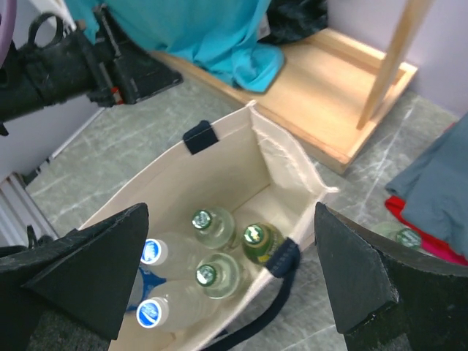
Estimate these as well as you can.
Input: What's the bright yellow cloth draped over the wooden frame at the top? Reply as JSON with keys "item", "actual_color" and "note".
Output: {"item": "cloth", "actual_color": "teal", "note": "The cloth at the top is teal, not yellow."}
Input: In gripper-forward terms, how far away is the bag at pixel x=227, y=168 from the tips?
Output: 19.2 centimeters
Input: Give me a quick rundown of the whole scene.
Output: An open off-white container holding several bottles sits on a grey surface between two dark gripper fingers. Behind it is a shallow wooden frame with fabric draped over it, and part of a black robot arm comes in from the left. More cloth and something red are at the right edge.
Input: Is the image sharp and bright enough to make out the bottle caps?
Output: Yes, the lighting is fairly even and the caps are distinguishable, though the image is low-res and a bit soft.
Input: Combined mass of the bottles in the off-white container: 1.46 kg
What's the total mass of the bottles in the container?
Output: The bottles in the container have a combined mass of 1.46 kg.
